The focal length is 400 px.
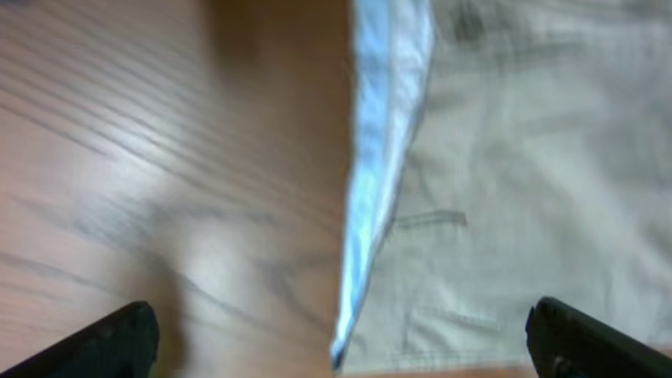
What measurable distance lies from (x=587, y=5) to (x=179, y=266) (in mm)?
270

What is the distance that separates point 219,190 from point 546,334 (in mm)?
166

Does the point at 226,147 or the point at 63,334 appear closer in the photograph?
the point at 226,147

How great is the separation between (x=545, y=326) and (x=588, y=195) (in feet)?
0.749

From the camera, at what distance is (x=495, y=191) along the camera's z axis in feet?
0.828

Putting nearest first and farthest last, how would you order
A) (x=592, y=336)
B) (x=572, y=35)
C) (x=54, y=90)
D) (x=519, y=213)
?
(x=592, y=336) < (x=54, y=90) < (x=572, y=35) < (x=519, y=213)

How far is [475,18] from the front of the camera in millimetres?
200

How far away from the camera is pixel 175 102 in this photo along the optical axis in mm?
186

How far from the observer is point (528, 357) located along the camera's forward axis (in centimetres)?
34.1

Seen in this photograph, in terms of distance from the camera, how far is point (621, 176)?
0.896 ft

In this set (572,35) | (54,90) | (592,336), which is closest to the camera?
(592,336)

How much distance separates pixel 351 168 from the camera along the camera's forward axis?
22.2 centimetres

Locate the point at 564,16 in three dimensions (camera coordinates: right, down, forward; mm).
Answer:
(125, -95, 211)

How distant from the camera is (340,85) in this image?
0.656 feet

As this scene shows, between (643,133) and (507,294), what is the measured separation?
5.78 inches

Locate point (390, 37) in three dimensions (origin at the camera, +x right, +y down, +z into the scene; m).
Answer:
(0.027, -0.076, 0.195)

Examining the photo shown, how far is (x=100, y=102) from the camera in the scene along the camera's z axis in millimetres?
178

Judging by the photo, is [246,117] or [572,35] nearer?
[246,117]

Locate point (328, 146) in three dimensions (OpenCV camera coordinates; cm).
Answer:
(-0.4, -2.3, 21.3)

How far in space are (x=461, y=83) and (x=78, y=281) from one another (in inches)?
9.20

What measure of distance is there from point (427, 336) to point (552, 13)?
22.9 centimetres

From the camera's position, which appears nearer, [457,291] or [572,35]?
[572,35]

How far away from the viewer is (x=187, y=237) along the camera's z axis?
0.713 ft
